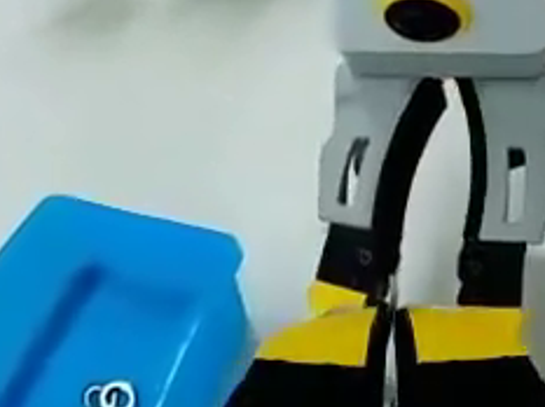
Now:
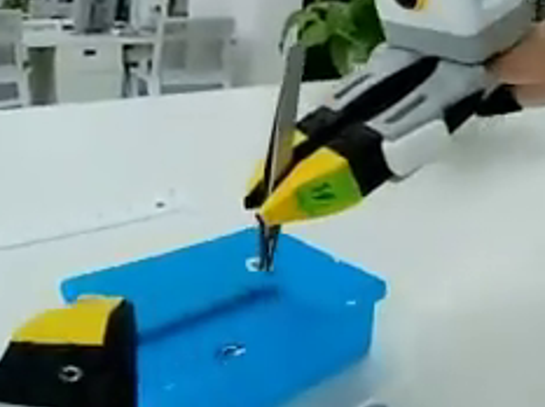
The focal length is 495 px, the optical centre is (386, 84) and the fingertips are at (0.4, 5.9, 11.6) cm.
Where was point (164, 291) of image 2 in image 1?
out of view
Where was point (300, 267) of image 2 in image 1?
[117, 238]
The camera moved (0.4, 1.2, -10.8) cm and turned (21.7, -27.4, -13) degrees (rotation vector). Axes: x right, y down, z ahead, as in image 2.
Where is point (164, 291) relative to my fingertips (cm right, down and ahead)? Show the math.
Same point in image 1: out of view, so can't triangulate
Depth by eye ≈ 28.0 cm
Right of the camera ≈ -14.5 cm
Down from the camera ≈ 13.5 cm
Offset = (right, down, depth) - fingertips = (-14.5, 13.5, 28.0) - (0.4, 5.9, 11.6) = (-14.9, 7.6, 16.4) cm
If I closed now, would that point be between the fingertips? no
